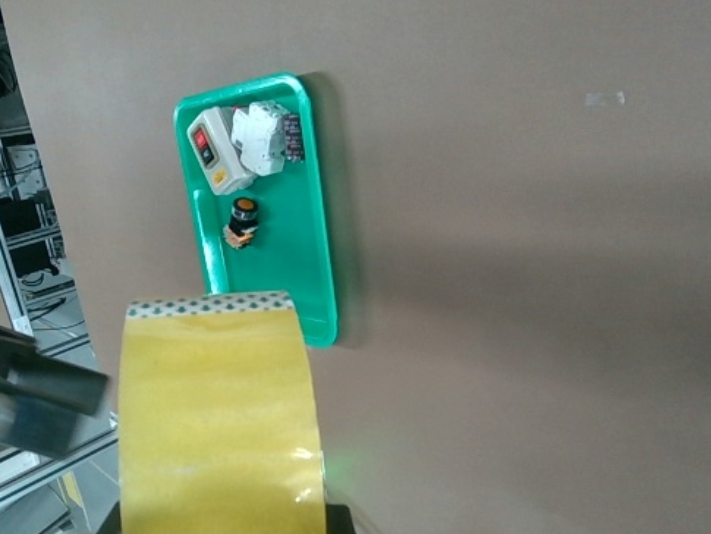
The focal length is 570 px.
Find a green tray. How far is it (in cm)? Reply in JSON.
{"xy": [288, 258], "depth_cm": 76.7}
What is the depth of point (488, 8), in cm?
47.8
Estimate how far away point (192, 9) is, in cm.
74.2
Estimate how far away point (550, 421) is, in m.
0.570
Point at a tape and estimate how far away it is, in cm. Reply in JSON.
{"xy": [222, 502], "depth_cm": 14.3}
